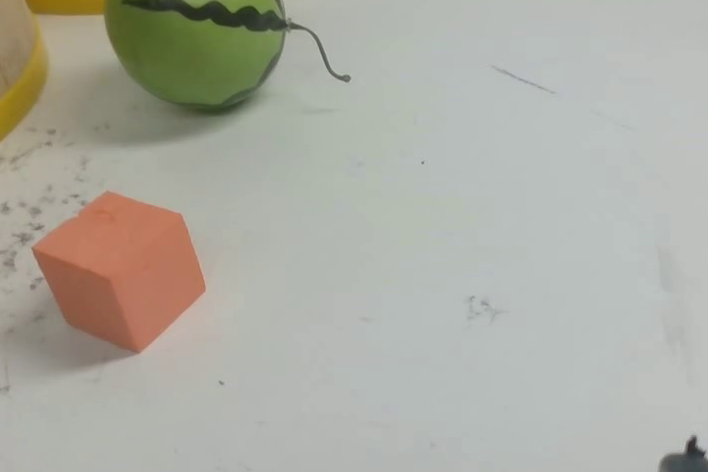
Input: With the gripper opened to 100 mm, will the orange cube fit between the fingers?
Output: Yes.
